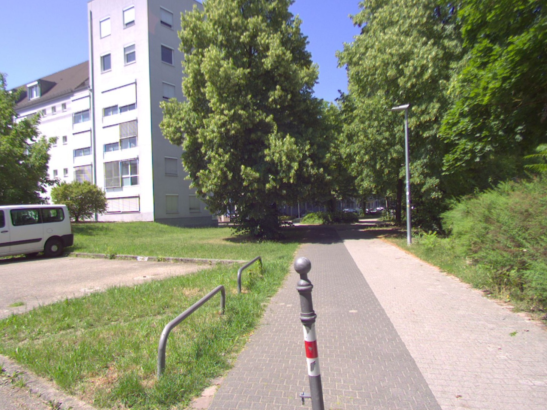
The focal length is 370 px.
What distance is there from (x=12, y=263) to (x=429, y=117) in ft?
48.5

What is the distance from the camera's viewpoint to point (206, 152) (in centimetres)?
1587

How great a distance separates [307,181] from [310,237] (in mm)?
3387

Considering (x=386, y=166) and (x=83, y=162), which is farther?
(x=83, y=162)

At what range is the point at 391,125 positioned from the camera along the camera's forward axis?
1626 centimetres

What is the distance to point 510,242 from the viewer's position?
239 inches

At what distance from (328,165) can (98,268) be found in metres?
10.1

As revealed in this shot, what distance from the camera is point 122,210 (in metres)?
30.8

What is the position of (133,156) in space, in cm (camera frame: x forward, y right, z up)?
(3021, -1157, 392)

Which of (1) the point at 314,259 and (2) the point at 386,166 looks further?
(2) the point at 386,166

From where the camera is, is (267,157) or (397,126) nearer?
(267,157)

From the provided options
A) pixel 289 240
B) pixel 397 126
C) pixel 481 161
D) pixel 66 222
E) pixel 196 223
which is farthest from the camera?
pixel 196 223

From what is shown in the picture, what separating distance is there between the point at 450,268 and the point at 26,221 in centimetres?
1340

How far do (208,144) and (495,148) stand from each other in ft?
32.7

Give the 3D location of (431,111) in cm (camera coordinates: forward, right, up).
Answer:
(1274, 521, 300)

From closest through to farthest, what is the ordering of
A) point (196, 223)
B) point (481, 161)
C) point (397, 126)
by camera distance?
point (481, 161) → point (397, 126) → point (196, 223)

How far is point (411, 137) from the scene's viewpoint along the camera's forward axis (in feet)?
49.5

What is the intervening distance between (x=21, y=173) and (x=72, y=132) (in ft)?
50.7

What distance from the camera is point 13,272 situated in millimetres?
9589

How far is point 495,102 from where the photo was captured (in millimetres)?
9674

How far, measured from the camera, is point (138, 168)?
29.9 meters

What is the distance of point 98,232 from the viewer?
814 inches

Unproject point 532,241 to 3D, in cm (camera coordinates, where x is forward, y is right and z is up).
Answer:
(509, 333, -46)
